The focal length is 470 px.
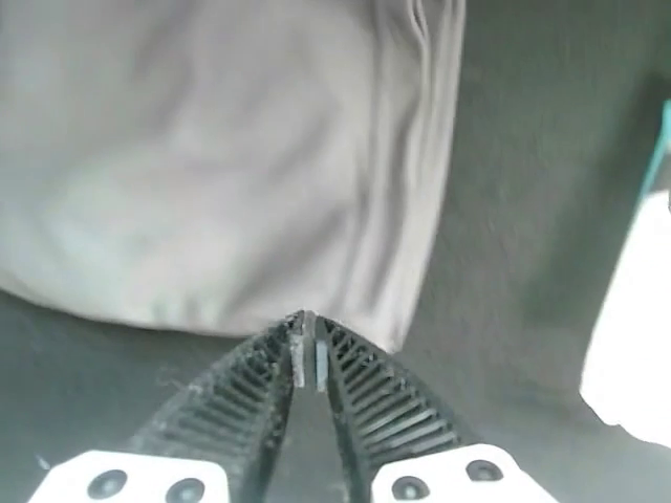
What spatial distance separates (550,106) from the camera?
0.205m

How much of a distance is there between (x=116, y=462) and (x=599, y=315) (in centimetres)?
21.0

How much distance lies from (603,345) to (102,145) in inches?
8.99

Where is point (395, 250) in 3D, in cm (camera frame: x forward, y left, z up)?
(21.1, -2.9, -0.3)

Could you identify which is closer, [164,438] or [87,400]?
[164,438]

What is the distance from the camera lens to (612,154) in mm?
207

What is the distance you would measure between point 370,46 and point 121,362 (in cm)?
18.1

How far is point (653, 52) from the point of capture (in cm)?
20.2

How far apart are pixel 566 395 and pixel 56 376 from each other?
23.8 cm

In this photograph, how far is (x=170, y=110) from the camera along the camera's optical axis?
0.206 metres

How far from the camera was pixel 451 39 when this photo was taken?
202 millimetres

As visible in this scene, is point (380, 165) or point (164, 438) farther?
point (380, 165)

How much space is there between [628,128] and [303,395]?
186 mm

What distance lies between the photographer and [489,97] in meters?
0.205

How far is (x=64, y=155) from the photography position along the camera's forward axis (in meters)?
0.209

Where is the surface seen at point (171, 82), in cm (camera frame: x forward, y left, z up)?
(20.5, 6.8, 7.0)

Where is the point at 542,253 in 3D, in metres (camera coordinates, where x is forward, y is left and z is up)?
(0.213, -0.095, -0.004)

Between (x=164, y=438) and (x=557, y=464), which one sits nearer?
(x=164, y=438)

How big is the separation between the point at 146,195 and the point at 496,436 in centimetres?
19.5

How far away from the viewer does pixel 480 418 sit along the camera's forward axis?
0.736 feet

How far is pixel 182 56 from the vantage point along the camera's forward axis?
204 mm
